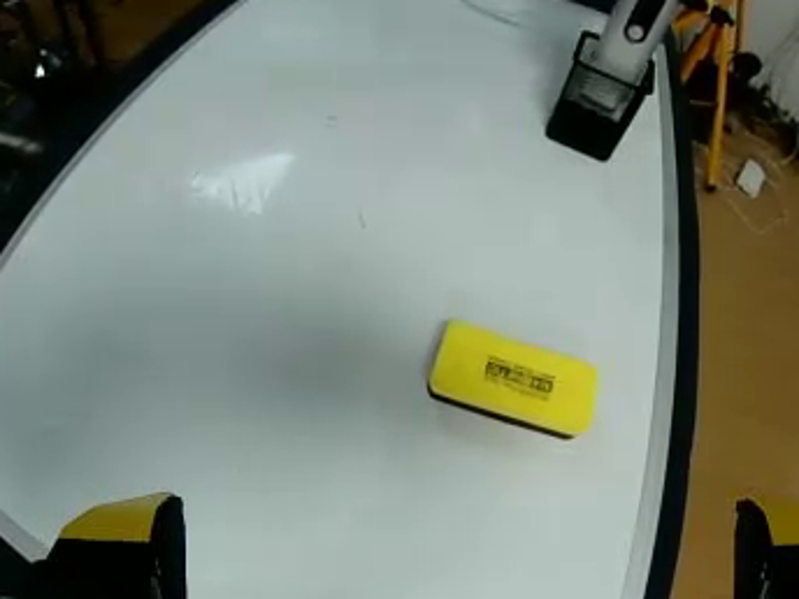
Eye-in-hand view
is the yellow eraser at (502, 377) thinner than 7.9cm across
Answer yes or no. yes
